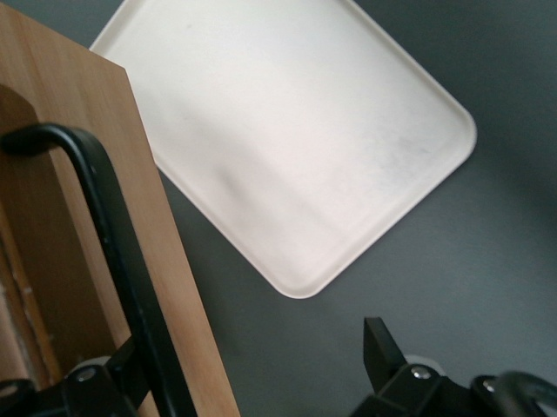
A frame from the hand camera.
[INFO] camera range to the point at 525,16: 320 mm
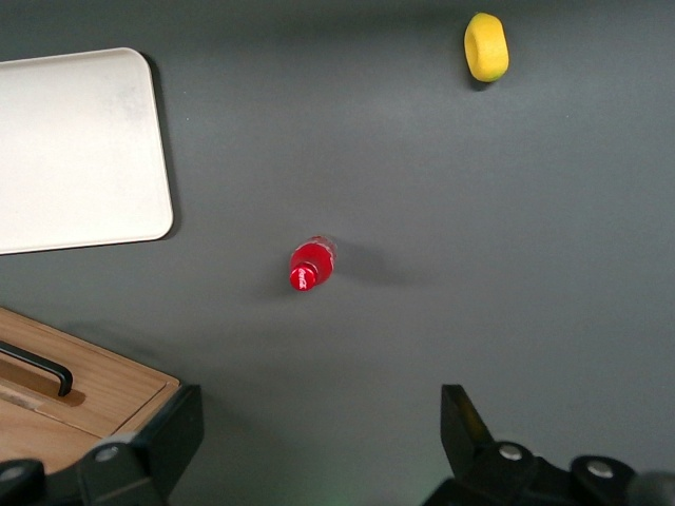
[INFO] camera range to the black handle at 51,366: 512 mm
